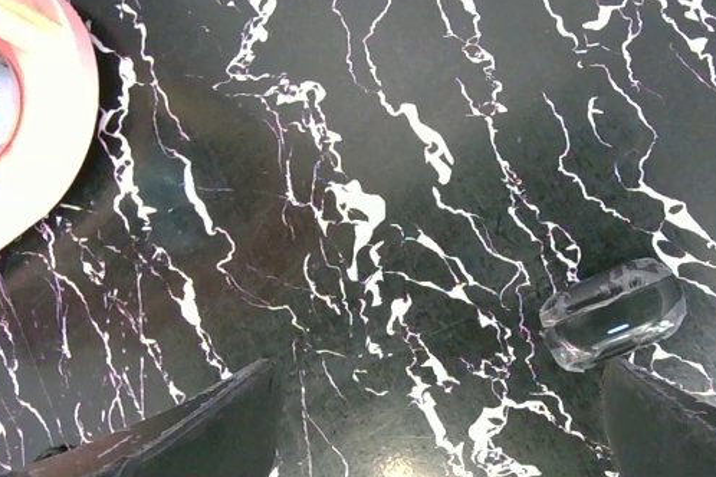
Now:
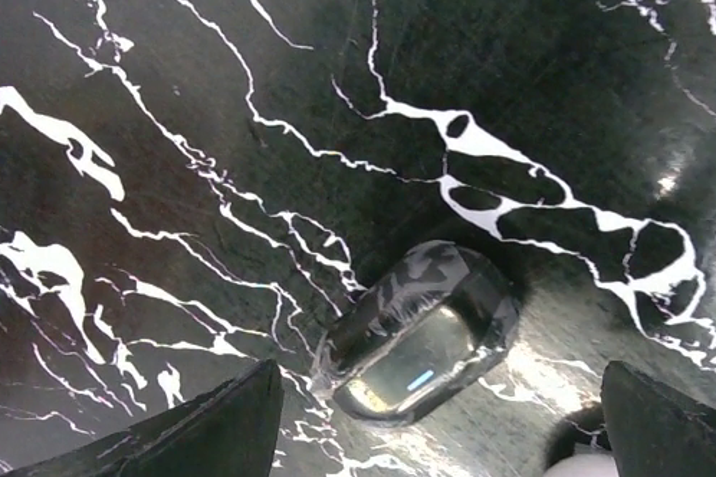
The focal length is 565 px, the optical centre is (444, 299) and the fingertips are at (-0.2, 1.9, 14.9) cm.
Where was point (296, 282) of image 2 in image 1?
[535, 266]
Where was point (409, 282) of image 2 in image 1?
[635, 269]
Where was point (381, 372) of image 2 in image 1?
[593, 318]
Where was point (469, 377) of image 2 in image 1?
[646, 337]
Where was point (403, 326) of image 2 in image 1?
[623, 291]
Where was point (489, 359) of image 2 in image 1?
[665, 332]
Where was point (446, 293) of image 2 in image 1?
[657, 280]
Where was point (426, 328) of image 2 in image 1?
[637, 296]
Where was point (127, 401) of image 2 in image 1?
[355, 312]
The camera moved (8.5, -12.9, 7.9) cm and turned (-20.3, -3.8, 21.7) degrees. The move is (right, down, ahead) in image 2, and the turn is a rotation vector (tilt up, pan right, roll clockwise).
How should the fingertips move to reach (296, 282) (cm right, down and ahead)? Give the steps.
Match in image 1: (535, 266)
Lens distortion: small
Corrected for the turn = (535, 266) rotated by (20.3, 3.8, -21.7) degrees = (523, 11)
Disparity in y = 11 - 282 = -271 px
Pixels from centre = 11 - 299 = -288 px
Depth = (focal length * move down - pixels from centre * move ahead) / disparity = (565 * (-12.9) - (-288) * 7.9) / (-271) = (-7288.5 - (-2275.2)) / (-271) = -5013.3 / (-271) = 18.5 cm
Right of the camera = (x - centre x) * depth / focal length = (296 - 444) * 18.5 / 565 = -4.8 cm
Down from the camera = (y - centre y) * depth / focal length = (282 - 299) * 18.5 / 565 = -0.6 cm
Offset = (right, down, depth) - fingertips = (-4.8, -0.6, 18.5) - (-0.2, 1.9, 14.9) = (-4.6, -2.5, 3.6) cm
Between the fingers? no
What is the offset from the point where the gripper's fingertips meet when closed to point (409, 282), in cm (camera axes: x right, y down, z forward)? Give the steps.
Match in image 1: (635, 269)
Lens distortion: small
Corrected for the turn = (635, 269) rotated by (20.3, 3.8, -21.7) degrees = (632, -33)
Disparity in y = -33 - 282 = -315 px
Pixels from centre = -33 - 299 = -332 px
Depth = (focal length * move down - pixels from centre * move ahead) / disparity = (565 * (-12.9) - (-332) * 7.9) / (-315) = (-7288.5 - (-2622.8)) / (-315) = -4665.7 / (-315) = 14.8 cm
Right of the camera = (x - centre x) * depth / focal length = (409 - 444) * 14.8 / 565 = -0.9 cm
Down from the camera = (y - centre y) * depth / focal length = (282 - 299) * 14.8 / 565 = -0.4 cm
Offset = (right, down, depth) - fingertips = (-0.9, -0.4, 14.8) - (-0.2, 1.9, 14.9) = (-0.7, -2.3, -0.1) cm
Between the fingers? no
